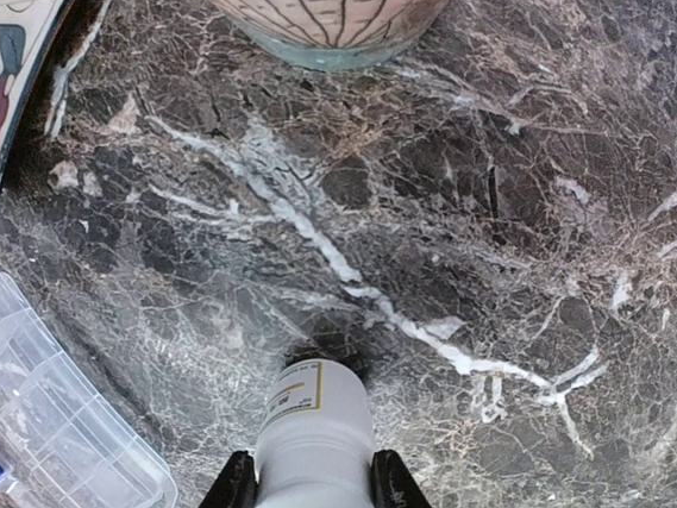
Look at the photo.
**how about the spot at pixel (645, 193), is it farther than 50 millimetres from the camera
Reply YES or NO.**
YES

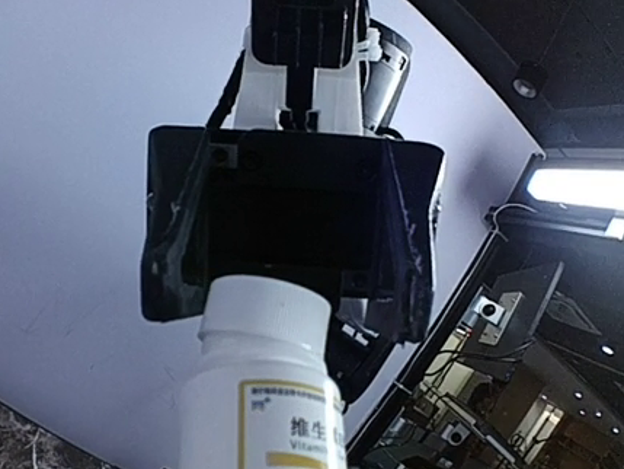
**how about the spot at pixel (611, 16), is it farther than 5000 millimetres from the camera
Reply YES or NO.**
NO

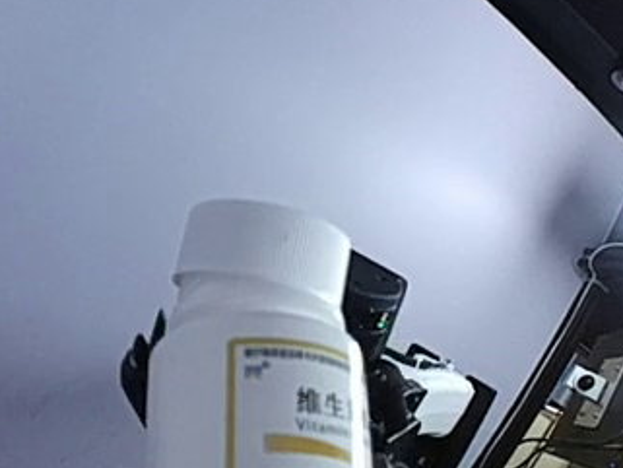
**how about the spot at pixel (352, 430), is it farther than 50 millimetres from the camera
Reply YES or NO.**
YES

